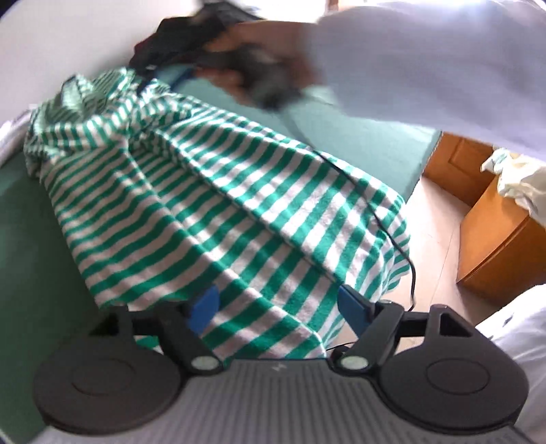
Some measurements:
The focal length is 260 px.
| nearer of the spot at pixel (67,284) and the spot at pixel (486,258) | the spot at pixel (67,284) |
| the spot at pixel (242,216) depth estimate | 21.1 cm |
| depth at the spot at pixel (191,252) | 17.7 cm |
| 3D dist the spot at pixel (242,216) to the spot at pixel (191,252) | 5.5 cm |
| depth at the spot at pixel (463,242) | 119.0 cm |
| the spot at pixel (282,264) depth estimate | 18.8 cm |
